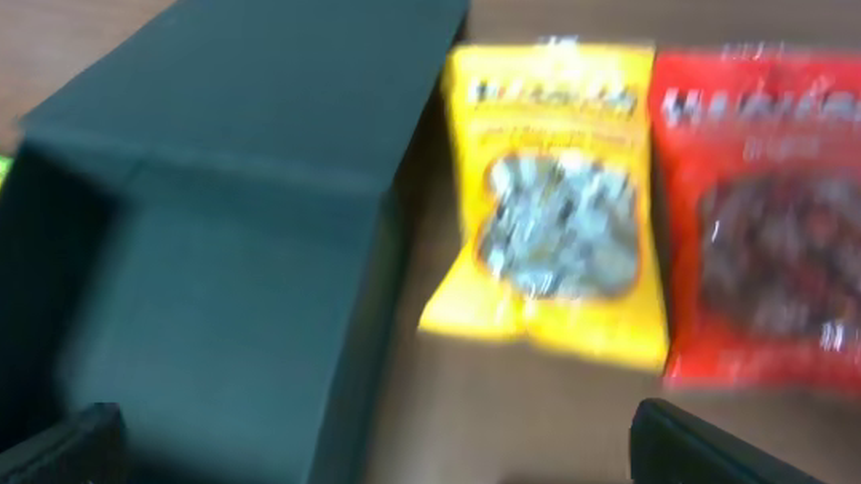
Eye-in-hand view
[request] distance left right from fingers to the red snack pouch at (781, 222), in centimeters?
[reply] right: 18.2 cm
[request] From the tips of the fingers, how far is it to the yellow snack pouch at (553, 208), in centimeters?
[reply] 18.8 cm
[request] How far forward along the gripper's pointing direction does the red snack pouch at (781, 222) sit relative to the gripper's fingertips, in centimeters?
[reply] 14.3 cm
